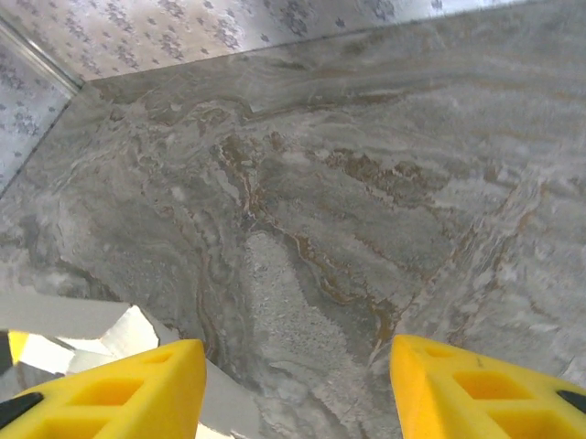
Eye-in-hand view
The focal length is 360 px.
nearer of the spot at pixel [106, 246] and the box near [69, 331] = the box near [69, 331]
closer to camera (the spot at pixel [247, 108] vs the spot at pixel [571, 312]) = the spot at pixel [571, 312]
the spot at pixel [134, 243] camera range = 0.427 metres
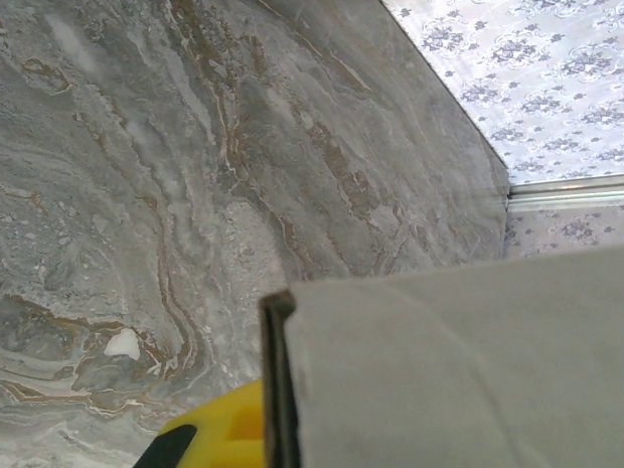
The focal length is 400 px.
nearer of the spot at pixel [550, 249] and the spot at pixel [170, 380] = the spot at pixel [170, 380]
closer to camera (the spot at pixel [462, 203] vs the spot at pixel [36, 237]) = the spot at pixel [36, 237]
the spot at pixel [261, 59] camera range = 0.323 metres
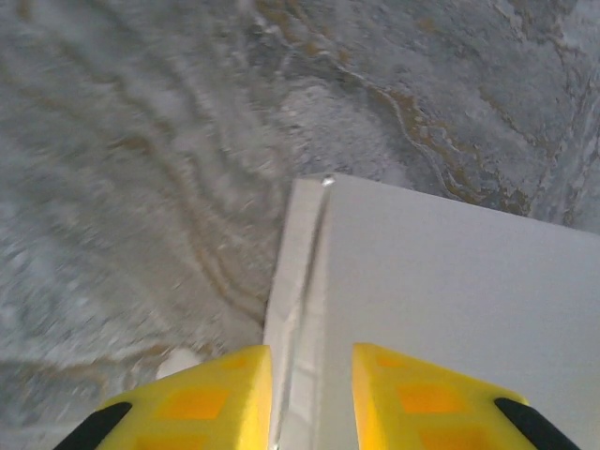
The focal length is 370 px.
nearer of the spot at pixel [284, 176] and the spot at pixel [412, 143] = the spot at pixel [284, 176]
closer to camera (the spot at pixel [427, 163] vs the spot at pixel [64, 380]) = the spot at pixel [64, 380]
the spot at pixel [242, 19] camera range = 0.139 metres
